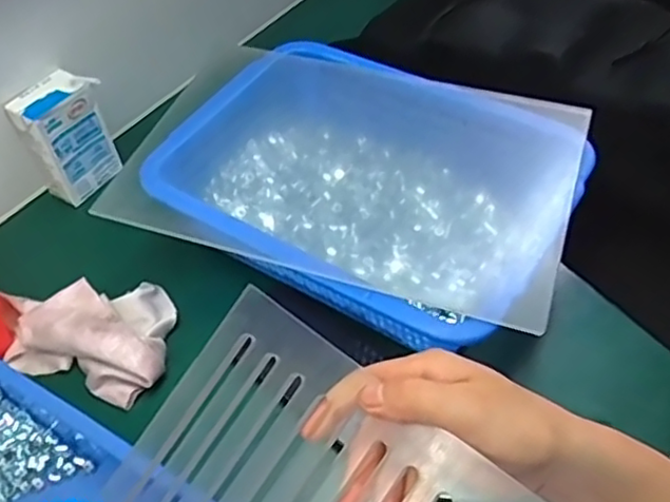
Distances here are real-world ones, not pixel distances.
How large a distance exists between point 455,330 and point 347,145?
0.858 ft

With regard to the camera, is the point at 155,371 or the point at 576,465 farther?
the point at 155,371

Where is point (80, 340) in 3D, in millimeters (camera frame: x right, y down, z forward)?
(-195, 68, 519)

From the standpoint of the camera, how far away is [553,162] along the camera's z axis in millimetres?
543

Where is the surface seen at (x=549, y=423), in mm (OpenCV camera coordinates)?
(103, 83, 331)

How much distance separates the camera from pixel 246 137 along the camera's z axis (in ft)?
2.06

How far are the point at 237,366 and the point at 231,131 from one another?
0.948ft

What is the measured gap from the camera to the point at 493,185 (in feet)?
1.92

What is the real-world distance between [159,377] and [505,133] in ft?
1.11

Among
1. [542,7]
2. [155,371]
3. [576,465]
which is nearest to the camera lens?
[576,465]

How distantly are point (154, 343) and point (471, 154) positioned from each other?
30.1cm

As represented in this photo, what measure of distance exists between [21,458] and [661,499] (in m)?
0.41

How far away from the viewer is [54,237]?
699 mm

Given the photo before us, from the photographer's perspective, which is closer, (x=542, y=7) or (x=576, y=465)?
(x=576, y=465)

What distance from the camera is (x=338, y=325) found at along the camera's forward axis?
56.0 centimetres

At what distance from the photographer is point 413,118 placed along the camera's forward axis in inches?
23.76

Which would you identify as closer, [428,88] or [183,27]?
[428,88]

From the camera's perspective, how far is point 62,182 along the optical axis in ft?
2.09

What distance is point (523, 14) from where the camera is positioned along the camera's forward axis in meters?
0.63

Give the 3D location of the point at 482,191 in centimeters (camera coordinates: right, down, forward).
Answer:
(12.8, -5.2, 59.8)

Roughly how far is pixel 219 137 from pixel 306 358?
0.30 m

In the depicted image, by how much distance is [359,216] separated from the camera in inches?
23.17

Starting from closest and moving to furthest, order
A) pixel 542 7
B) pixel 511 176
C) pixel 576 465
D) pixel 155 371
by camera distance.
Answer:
pixel 576 465 → pixel 155 371 → pixel 511 176 → pixel 542 7
